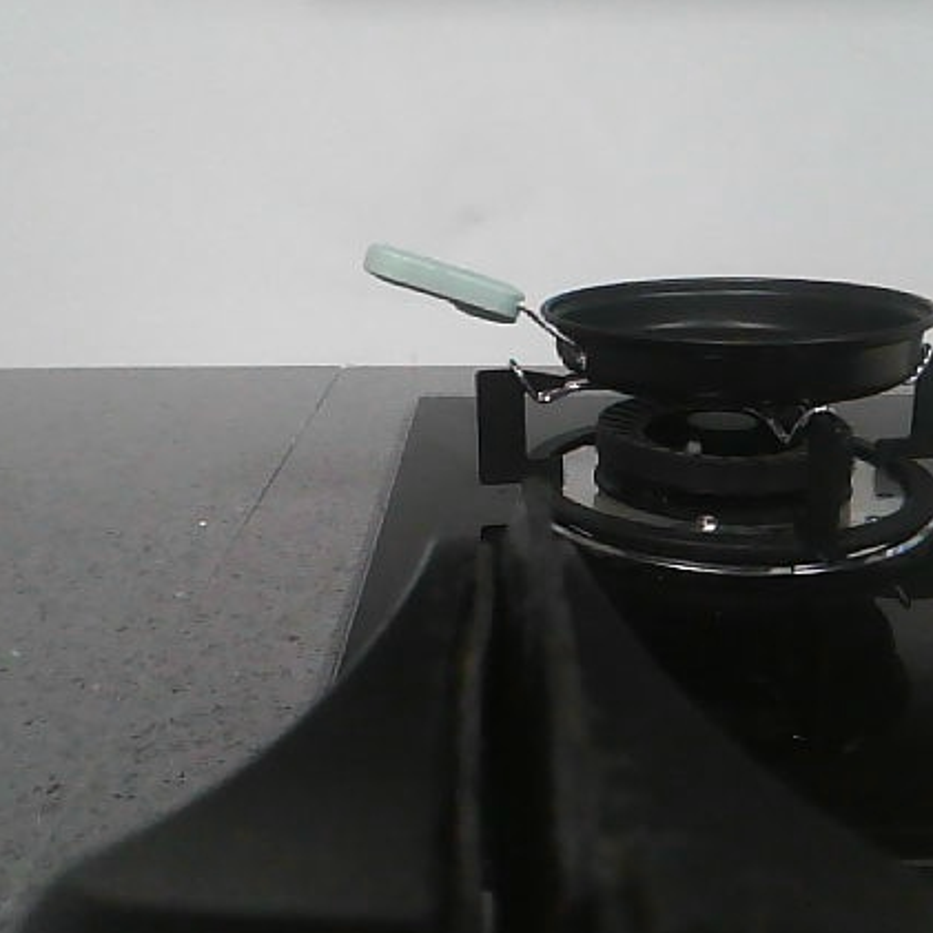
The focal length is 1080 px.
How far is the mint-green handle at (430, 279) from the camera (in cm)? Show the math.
True size ~ 6.1 cm
Edge pixels: (364, 257), (520, 309)
Apparent size = sqrt((520 - 364)**2 + (309 - 257)**2) = 164 px
Distance = focal length * true size / apparent size = 1080 * 6.1 / 164 = 40.2 cm
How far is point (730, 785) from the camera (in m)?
0.071
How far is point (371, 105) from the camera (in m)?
0.700
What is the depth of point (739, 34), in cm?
69.1
